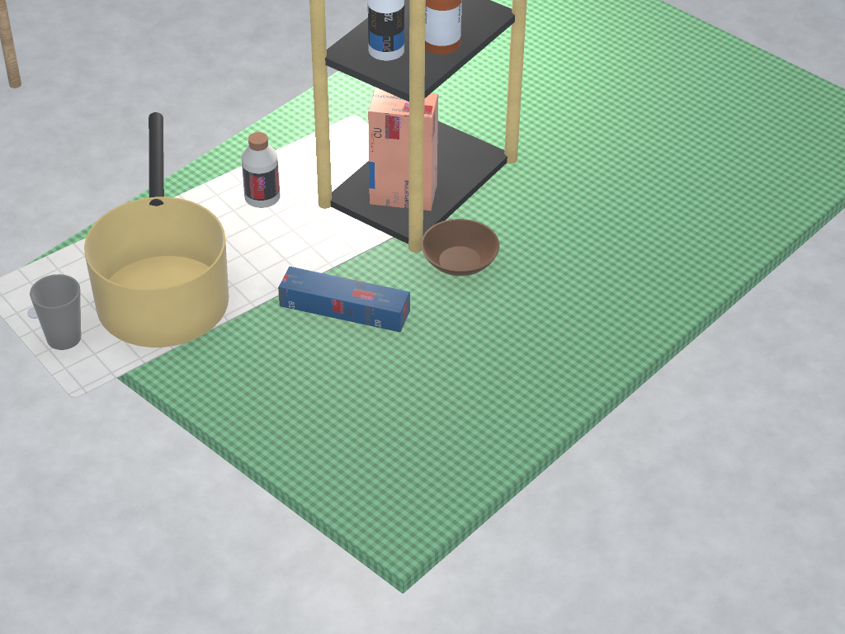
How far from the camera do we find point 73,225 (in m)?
3.65

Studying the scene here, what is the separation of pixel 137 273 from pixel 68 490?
69.8 centimetres

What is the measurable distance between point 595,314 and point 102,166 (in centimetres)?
160.7

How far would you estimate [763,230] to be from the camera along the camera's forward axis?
268.1cm

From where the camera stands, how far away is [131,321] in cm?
245.3

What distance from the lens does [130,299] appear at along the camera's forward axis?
241.9 centimetres

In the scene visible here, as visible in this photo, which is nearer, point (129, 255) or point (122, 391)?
point (129, 255)

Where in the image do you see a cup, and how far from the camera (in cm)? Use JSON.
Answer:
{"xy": [58, 309], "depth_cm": 241.2}

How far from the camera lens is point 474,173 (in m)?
2.75

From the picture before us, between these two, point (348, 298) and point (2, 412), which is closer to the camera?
point (348, 298)

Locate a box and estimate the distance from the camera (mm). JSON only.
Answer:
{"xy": [344, 299], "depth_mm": 2503}

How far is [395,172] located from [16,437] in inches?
40.28

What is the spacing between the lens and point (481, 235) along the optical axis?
8.644 feet

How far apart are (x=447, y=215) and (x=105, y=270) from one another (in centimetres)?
53.0

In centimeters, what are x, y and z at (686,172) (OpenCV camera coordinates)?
(42.3, -23.0, 277.9)

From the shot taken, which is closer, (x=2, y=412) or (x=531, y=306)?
(x=531, y=306)

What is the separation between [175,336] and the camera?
2475 millimetres

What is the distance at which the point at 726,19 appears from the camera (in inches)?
166.04

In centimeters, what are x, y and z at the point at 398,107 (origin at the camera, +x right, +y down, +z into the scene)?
(-3.6, -31.0, 257.5)
